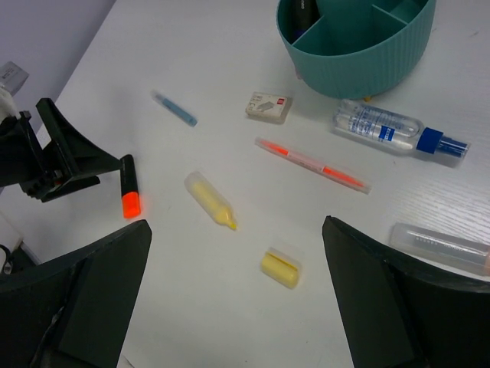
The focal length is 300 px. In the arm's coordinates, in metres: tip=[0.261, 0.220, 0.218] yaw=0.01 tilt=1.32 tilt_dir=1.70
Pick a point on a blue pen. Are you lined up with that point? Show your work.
Blue pen: pixel (164, 101)
Spot straight below the gripper: (323, 274)
Error right in the picture ≈ -0.221 m
Error up in the picture ≈ 0.285 m
Picture right, in the arm's axes = (cos(yaw), sin(yaw)) = (cos(0.01), sin(0.01)) = (1.000, 0.010)
Picture up, in the arm's axes = (-sin(yaw), cos(yaw)) = (-0.010, 1.000)
Move = error right × picture right + error up × picture up = -0.221 × (1.000, 0.010) + 0.285 × (-0.010, 1.000) = (-0.224, 0.283) m
Goal = tip + move = (0.261, 0.220) + (-0.224, 0.283) = (0.037, 0.503) m
Distance to move = √((-0.224)² + 0.283²) = 0.361 m
Lined up (within 0.02 m)? 0.361 ≥ 0.02, so no
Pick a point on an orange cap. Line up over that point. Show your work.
Orange cap: pixel (132, 208)
Spot straight below the gripper: (323, 274)
Error right in the picture ≈ -0.258 m
Error up in the picture ≈ 0.106 m
Picture right, in the arm's axes = (cos(yaw), sin(yaw)) = (cos(0.01), sin(0.01)) = (1.000, 0.010)
Picture up, in the arm's axes = (-sin(yaw), cos(yaw)) = (-0.010, 1.000)
Move = error right × picture right + error up × picture up = -0.258 × (1.000, 0.010) + 0.106 × (-0.010, 1.000) = (-0.259, 0.103) m
Goal = tip + move = (0.261, 0.220) + (-0.259, 0.103) = (0.002, 0.323) m
Distance to move = √((-0.259)² + 0.103²) = 0.279 m
Lined up before moving (within 0.02 m)? 0.279 ≥ 0.02, so no
